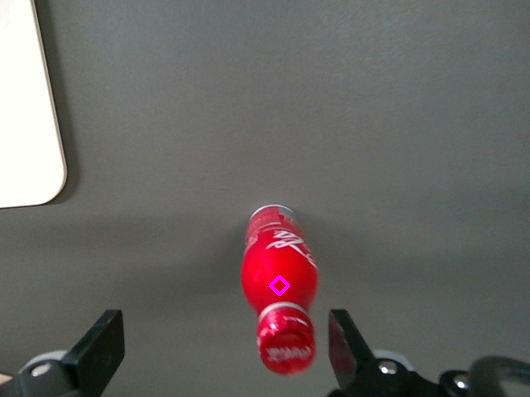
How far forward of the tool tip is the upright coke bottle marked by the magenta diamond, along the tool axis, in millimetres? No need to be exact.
29 millimeters
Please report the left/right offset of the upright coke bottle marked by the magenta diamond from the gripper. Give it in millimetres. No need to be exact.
28 millimeters to the right
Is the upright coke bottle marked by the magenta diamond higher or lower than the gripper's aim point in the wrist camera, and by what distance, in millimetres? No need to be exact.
3 millimeters up
